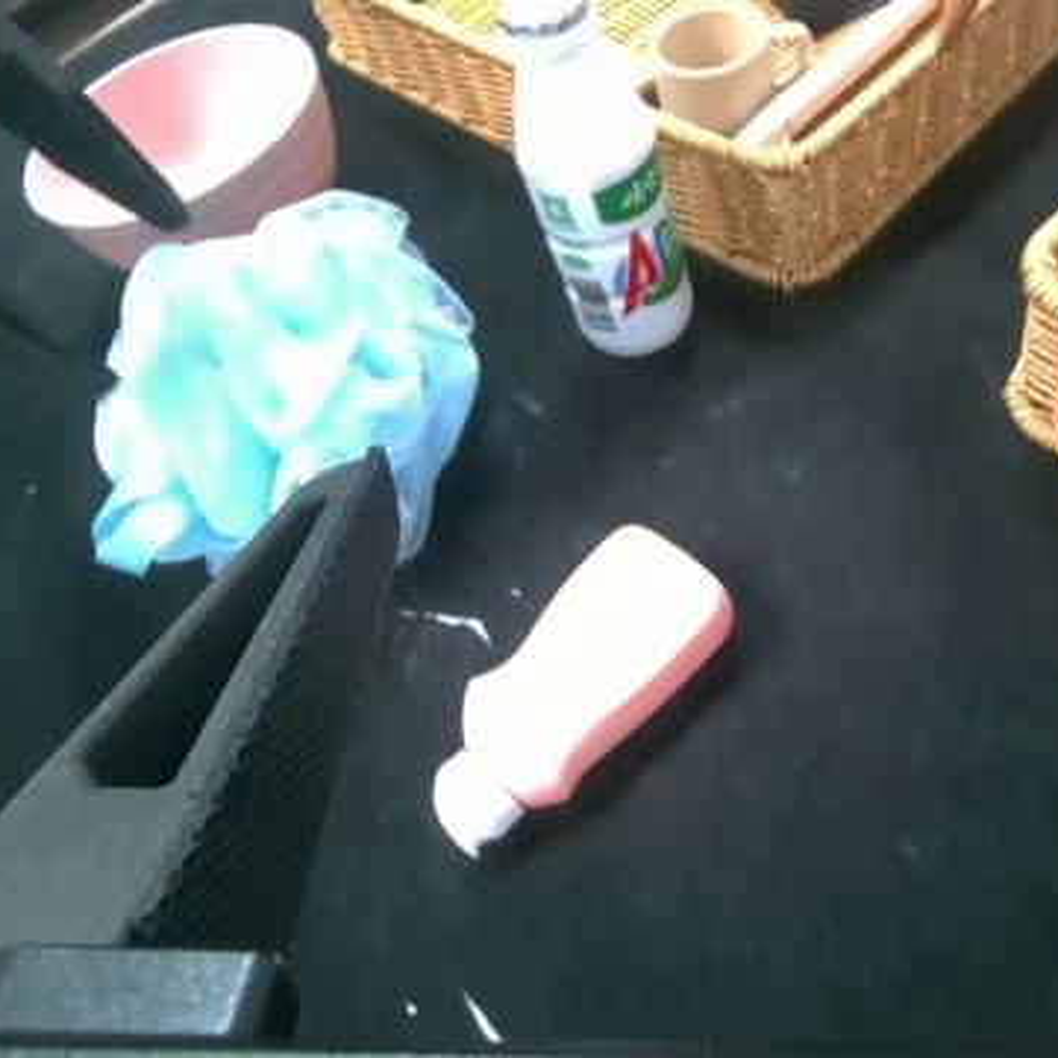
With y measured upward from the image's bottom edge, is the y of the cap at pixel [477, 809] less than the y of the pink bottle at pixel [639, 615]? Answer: yes
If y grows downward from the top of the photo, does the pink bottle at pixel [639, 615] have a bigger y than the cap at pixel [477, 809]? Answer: no
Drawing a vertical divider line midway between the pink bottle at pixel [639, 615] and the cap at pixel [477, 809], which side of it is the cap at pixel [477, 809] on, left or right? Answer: left
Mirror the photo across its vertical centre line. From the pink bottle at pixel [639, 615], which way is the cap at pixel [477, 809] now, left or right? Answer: right
